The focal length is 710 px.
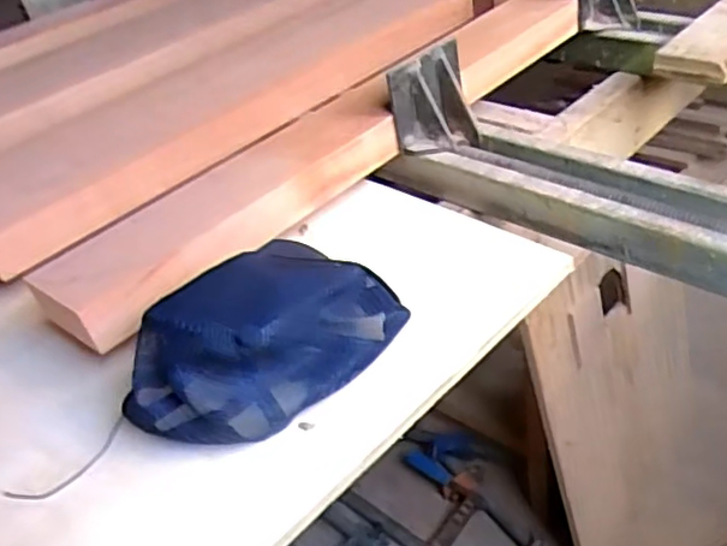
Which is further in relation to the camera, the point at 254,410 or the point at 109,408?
the point at 109,408

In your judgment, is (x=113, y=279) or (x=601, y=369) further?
(x=601, y=369)

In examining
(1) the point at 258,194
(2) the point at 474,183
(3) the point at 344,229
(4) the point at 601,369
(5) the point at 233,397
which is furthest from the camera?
(4) the point at 601,369

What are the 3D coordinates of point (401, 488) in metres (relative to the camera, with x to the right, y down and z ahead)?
(0.080, 0.440, 1.426)

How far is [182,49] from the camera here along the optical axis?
1160 mm

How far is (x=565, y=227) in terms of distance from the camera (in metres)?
0.689

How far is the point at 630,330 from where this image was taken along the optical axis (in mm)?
1172

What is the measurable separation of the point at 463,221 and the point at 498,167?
0.069 meters

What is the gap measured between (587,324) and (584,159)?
38.1 centimetres

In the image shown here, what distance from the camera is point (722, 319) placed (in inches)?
59.46

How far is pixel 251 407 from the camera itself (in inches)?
21.94

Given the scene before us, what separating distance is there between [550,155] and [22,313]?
555 millimetres

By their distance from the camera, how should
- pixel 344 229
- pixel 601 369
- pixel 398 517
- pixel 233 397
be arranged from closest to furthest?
pixel 233 397, pixel 344 229, pixel 601 369, pixel 398 517

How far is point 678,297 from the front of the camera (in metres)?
1.382

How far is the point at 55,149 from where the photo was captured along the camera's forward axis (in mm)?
907

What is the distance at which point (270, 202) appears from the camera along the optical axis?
709 millimetres

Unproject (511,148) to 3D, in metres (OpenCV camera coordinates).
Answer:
(0.168, -0.140, 0.796)

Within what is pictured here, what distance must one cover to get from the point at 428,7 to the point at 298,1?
274mm

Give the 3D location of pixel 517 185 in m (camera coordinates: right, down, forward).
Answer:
(0.159, -0.089, 0.720)

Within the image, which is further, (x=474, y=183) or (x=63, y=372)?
(x=474, y=183)

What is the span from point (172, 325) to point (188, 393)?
0.052m

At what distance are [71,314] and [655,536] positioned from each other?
41.63 inches

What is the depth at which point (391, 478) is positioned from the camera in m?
1.435
